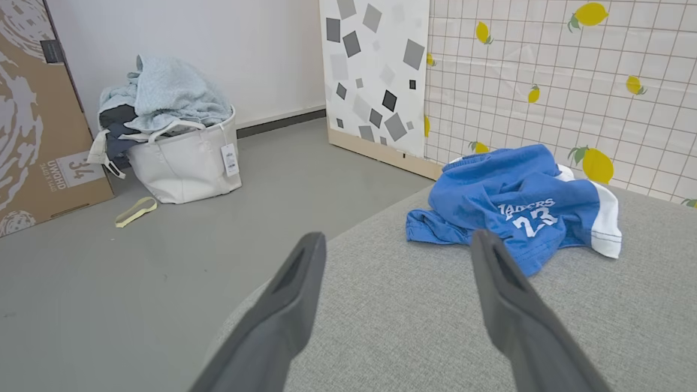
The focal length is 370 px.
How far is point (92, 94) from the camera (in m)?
1.261
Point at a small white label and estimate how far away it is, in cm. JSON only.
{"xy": [229, 154], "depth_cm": 123.5}
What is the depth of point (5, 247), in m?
1.020
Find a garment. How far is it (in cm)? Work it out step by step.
Location: (502, 194)
Opposite edges: (406, 225), (616, 199)
Size in the image = sqrt((616 - 406)^2 + (225 - 199)^2) = 212 px
Actual size ≈ 20.3 cm
Distance = focal length * actual size / size in the image = 370 * 20.3 / 212 = 35.4 cm
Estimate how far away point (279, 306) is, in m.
0.078
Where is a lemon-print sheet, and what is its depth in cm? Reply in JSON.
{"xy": [686, 90], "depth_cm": 76.0}
